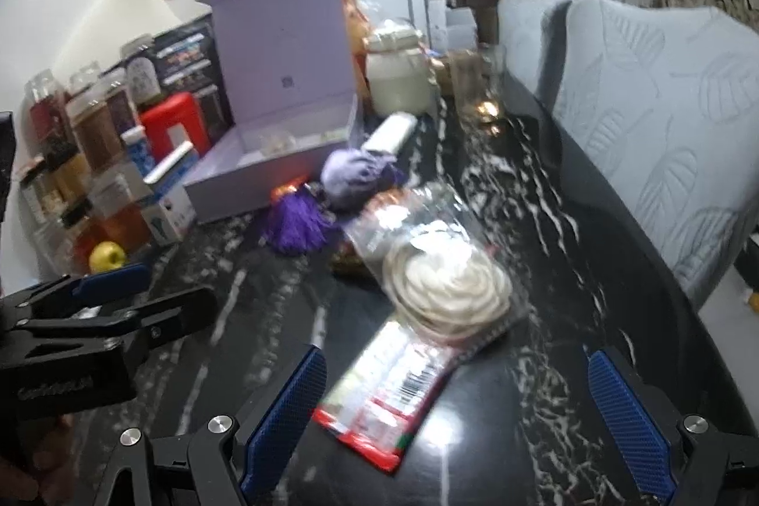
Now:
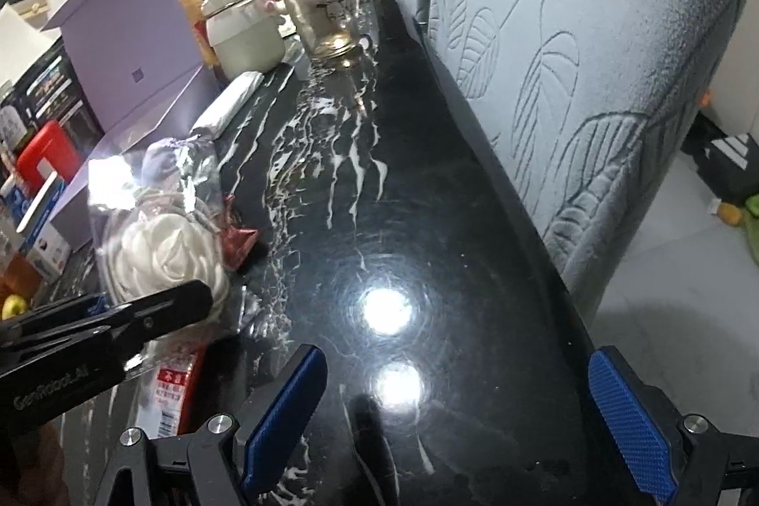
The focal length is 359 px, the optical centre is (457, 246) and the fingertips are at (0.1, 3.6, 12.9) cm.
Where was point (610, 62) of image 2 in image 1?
[720, 177]
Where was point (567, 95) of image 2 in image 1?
[686, 192]
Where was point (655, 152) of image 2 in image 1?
[738, 237]
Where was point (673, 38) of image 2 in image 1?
out of view
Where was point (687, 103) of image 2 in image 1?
[758, 209]
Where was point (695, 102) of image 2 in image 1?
out of view
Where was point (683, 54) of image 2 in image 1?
out of view
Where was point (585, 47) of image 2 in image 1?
[702, 164]
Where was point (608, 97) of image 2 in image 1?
[715, 198]
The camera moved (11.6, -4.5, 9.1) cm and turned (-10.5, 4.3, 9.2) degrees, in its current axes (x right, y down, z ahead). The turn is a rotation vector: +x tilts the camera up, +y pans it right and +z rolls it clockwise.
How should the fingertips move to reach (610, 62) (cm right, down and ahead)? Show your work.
Match in image 1: (720, 177)
Lens distortion: too large to triangulate
Depth by eye: about 15.5 cm
Right of the camera: about 7.9 cm
Down from the camera: about -9.5 cm
Offset = (right, down, depth) - fingertips = (7.9, -9.5, 15.5) - (0.1, 3.6, 12.9) = (7.8, -13.1, 2.6) cm
Between the fingers? no
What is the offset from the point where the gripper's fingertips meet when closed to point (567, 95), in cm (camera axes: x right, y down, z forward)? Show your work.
Match in image 1: (686, 192)
Lens distortion: too large to triangulate
Depth by eye: about 19.9 cm
Right of the camera: about 6.7 cm
Down from the camera: about -9.3 cm
Offset = (right, down, depth) - fingertips = (6.7, -9.3, 19.9) - (0.1, 3.6, 12.9) = (6.6, -12.9, 7.0) cm
Between the fingers? no
